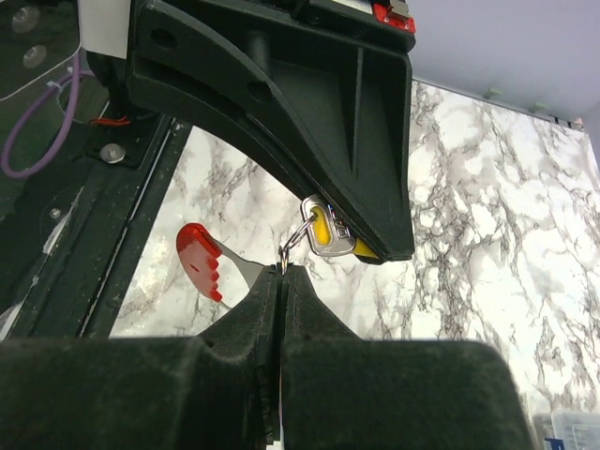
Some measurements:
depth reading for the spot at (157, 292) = 415 mm
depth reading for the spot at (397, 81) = 147 mm
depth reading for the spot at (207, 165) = 501 mm
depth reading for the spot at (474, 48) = 662 mm
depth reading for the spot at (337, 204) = 136 mm
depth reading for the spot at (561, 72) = 677 mm
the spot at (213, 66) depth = 118 mm
